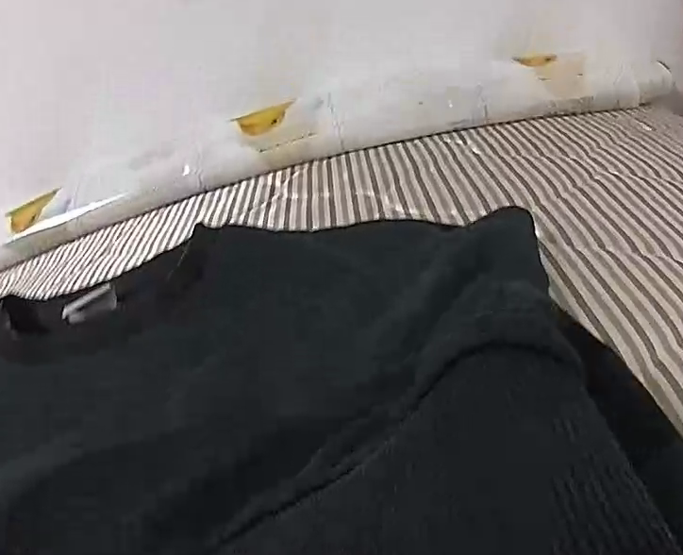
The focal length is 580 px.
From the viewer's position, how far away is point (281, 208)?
42.6cm

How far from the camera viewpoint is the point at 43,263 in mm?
488

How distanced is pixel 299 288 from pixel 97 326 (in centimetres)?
12.2

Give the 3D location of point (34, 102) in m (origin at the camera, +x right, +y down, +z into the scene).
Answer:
(-0.291, -0.182, 0.492)

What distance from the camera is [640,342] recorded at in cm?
22.5

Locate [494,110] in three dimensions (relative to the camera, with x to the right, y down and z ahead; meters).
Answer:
(0.122, -0.143, 0.463)

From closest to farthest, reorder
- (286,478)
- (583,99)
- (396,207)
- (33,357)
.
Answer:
(286,478) → (33,357) → (396,207) → (583,99)

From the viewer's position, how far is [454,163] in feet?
1.385

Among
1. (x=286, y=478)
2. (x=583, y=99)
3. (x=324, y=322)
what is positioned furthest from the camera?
(x=583, y=99)

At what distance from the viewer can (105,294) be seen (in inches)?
13.75

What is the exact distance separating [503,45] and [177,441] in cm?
44.2

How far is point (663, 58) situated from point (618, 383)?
0.455m

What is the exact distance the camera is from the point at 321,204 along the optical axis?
41.3 centimetres

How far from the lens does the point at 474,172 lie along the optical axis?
1.318ft

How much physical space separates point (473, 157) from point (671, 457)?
307mm

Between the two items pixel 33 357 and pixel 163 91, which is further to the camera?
pixel 163 91

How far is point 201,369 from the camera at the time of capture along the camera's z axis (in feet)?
0.821

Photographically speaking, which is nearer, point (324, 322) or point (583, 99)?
point (324, 322)

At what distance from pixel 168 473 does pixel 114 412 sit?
59 mm

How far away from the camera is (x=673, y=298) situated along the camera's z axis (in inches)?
9.59

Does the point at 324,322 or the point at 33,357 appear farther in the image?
the point at 33,357

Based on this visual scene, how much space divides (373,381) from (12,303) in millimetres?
281

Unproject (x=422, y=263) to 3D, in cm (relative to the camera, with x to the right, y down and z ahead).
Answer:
(3.8, -0.7, 28.1)
